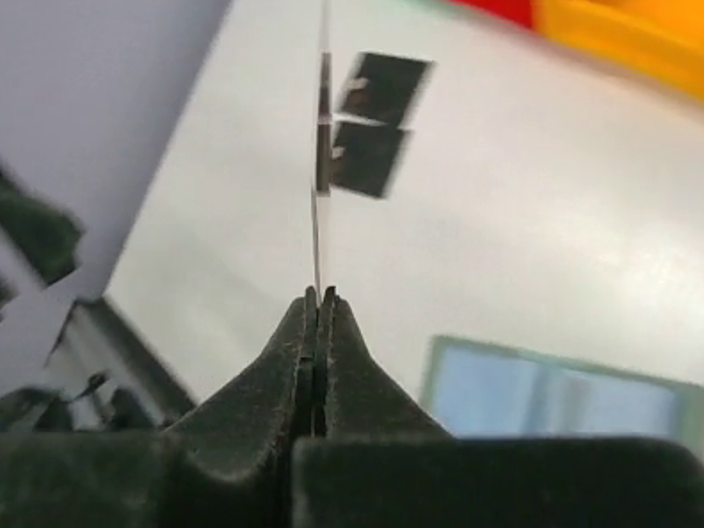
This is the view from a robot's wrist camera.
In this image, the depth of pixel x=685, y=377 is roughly 31.4 centimetres.
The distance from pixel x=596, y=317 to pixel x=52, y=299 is 66.8 centimetres.
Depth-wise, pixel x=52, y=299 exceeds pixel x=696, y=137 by 48.4 centimetres.
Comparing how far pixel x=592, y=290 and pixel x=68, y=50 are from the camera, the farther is pixel x=68, y=50.
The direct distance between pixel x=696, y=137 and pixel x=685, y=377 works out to 11.7 centimetres.
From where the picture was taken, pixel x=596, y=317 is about 35.3 centimetres away.
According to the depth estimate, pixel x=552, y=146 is 39.8 centimetres from the camera.
